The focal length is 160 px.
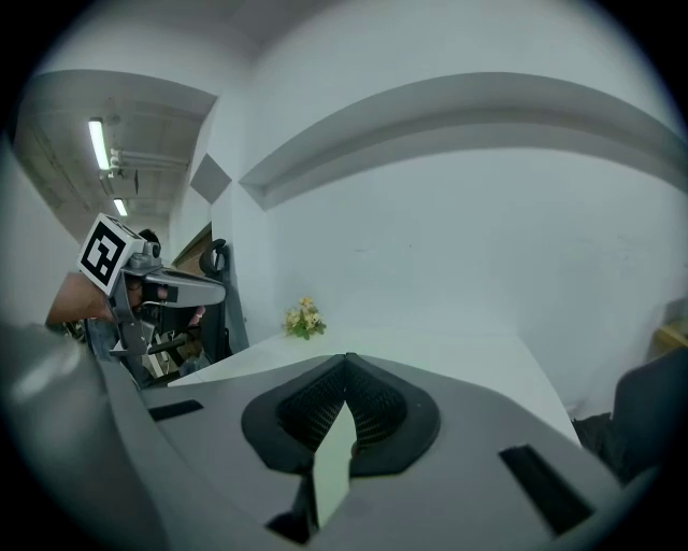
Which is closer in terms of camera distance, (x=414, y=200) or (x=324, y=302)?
(x=414, y=200)

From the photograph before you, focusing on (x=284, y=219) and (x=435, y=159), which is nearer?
(x=435, y=159)

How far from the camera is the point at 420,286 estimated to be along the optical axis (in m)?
0.482

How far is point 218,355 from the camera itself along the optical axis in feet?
1.896

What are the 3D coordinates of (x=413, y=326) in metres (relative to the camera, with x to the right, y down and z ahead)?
(0.231, 0.172, 0.511)

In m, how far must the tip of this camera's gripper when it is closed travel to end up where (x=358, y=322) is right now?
0.531

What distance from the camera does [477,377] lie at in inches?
10.12

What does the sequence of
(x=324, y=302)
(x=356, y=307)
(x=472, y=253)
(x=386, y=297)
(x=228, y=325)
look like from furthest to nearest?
(x=228, y=325) → (x=324, y=302) → (x=356, y=307) → (x=386, y=297) → (x=472, y=253)

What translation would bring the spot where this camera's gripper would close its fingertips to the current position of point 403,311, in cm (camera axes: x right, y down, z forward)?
(20.5, 6.8, 41.5)

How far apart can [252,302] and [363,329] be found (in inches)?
23.59

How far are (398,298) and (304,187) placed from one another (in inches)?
23.70

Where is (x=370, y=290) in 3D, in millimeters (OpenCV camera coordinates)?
(92, 52, 574)

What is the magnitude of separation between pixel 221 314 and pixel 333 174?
712 millimetres

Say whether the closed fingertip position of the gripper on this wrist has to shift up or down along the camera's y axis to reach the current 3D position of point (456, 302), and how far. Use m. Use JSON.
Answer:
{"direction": "down", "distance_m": 0.030}

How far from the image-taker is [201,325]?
737mm

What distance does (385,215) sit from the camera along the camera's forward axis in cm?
50.8

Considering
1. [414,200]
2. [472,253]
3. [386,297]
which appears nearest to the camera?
[472,253]

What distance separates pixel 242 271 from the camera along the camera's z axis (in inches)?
29.30

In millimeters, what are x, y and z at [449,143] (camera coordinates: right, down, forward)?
(320, -401, 362)

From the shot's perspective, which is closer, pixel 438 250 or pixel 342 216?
pixel 438 250

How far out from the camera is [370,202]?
0.527 m

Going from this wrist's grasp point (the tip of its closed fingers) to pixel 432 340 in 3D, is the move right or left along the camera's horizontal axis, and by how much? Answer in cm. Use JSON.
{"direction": "right", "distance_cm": 27.0}

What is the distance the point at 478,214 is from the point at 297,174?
0.737 meters

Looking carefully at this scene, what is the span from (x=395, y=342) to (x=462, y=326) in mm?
221

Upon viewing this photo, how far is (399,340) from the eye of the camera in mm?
471

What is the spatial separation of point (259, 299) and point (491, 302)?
39.28 inches

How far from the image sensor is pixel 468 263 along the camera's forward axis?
40.1 cm
